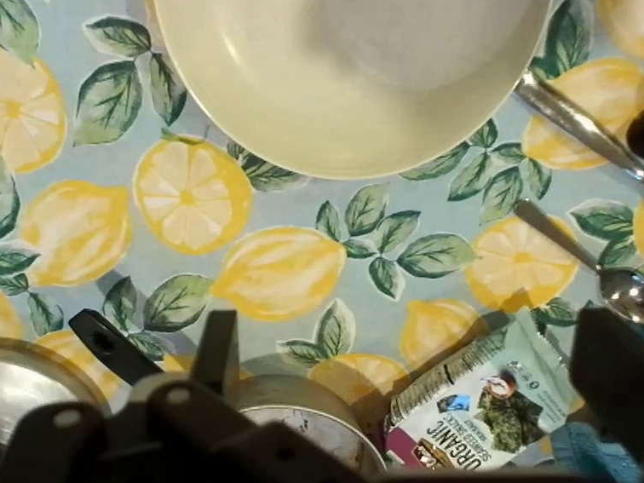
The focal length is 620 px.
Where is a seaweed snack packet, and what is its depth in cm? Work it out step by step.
Position in the image: (486, 402)
Endpoints: (399, 462), (560, 354)
Apparent size = sqrt((560 - 399)^2 + (462 - 354)^2) = 194 px
Physical size: about 13.7 cm
Distance = focal length * physical size / apparent size = 620 * 13.7 / 194 = 43.8 cm
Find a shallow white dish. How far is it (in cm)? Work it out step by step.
Position in the image: (312, 87)
Endpoints: (174, 61), (529, 61)
Apparent size = 529 - 174 = 355 px
Physical size: about 19.7 cm
Distance = focal length * physical size / apparent size = 620 * 19.7 / 355 = 34.4 cm
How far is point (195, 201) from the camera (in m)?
0.407
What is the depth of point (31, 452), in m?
0.098
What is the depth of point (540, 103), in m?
0.386
